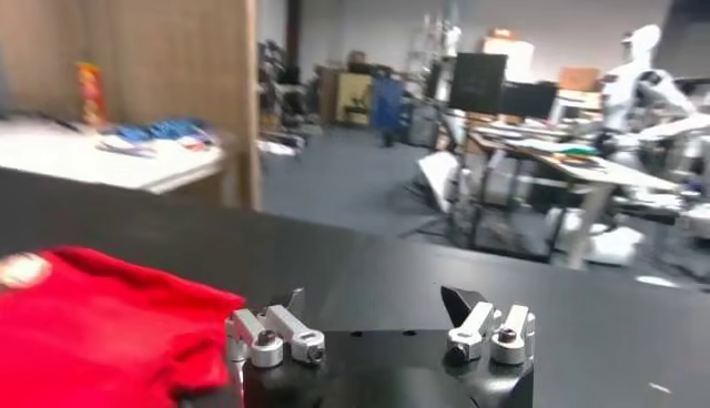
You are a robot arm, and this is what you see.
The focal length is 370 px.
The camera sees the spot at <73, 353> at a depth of 29.8cm.
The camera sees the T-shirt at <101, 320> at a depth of 34.1cm.
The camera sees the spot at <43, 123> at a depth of 123.9cm.
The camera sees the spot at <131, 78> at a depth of 141.6cm.
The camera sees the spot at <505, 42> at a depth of 618.6cm.
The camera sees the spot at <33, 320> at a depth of 32.6cm.
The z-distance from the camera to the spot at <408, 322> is 42.3cm.
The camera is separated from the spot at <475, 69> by 201.2cm.
